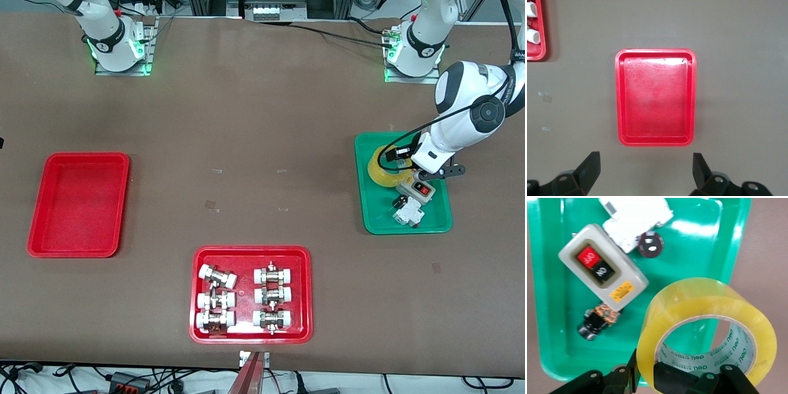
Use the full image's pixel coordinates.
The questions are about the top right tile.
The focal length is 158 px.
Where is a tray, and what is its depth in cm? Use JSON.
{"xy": [655, 98], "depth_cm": 55.9}
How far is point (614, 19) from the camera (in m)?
0.52
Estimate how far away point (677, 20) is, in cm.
52.0
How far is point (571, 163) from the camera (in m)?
0.60
